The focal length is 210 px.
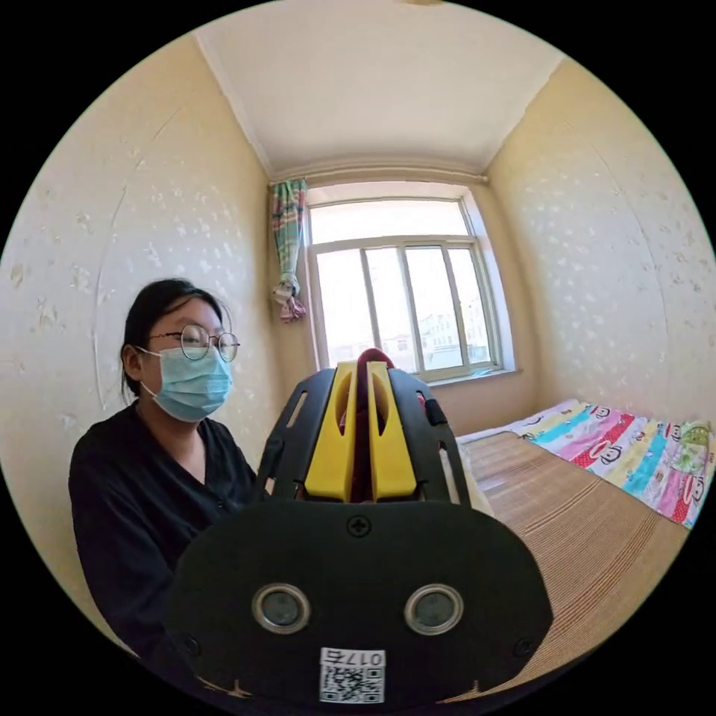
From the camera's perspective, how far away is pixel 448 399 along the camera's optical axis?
5.348 ft

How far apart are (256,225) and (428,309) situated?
1.63m

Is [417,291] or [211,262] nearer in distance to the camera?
[211,262]

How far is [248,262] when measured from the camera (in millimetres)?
1237

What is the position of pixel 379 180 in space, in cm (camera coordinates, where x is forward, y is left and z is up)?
(153.1, -17.8, 176.2)

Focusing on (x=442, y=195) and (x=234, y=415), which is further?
(x=442, y=195)

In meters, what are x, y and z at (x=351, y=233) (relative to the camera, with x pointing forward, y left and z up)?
(1.813, 0.087, 1.281)

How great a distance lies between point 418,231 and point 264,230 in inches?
56.76

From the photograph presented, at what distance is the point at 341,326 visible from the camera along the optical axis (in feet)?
5.97

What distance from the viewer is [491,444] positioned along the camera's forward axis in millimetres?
1024

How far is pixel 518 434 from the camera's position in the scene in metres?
1.03

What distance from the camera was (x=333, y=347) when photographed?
1.83 m

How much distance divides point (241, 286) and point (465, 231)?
2.18 metres

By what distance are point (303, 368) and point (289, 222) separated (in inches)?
48.63

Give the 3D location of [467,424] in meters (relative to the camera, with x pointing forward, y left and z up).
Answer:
(1.609, -0.909, -0.505)

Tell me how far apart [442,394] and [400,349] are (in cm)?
53.3

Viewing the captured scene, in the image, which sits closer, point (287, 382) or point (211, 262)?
point (211, 262)

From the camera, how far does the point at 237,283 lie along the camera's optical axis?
3.624 feet

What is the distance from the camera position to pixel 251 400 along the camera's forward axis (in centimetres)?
120.7

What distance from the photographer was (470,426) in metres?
1.61

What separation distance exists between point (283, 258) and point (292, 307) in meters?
0.42
